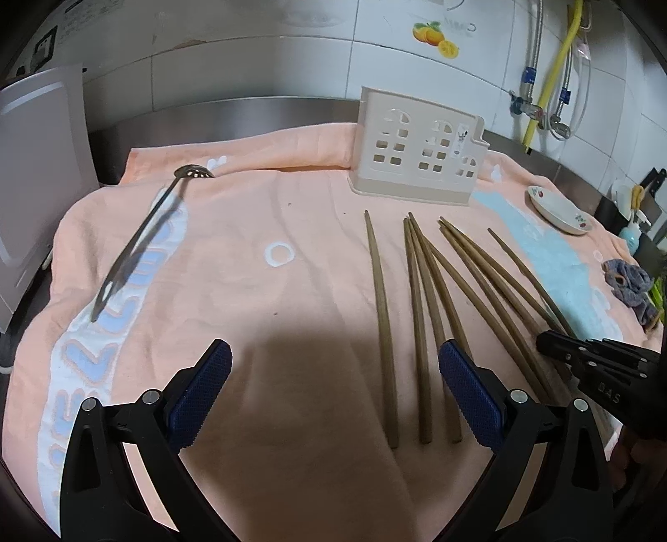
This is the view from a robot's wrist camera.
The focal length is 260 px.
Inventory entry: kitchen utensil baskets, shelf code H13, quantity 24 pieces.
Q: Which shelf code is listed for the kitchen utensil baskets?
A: The listed shelf code is H13.
Q: Am I right that point (178,355) is closer to the camera than point (236,262), or not?
A: Yes
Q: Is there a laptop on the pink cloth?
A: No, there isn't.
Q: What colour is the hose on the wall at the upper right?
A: Yellow.
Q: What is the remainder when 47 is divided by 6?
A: The remainder is 5, because 6 times 7 is 42.
Q: How much more distant from the viewpoint is point (262,180) than point (156,216), in metres?
A: 0.083 m
Q: How far into the scene is point (367,354), counting from the camera, in metres?
A: 0.158 m
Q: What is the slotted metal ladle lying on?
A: A pink towel or cloth.
Q: Please report the distance between the lens and the long metal spoon located at (124,256). (Unit: metres)
A: 0.184 m
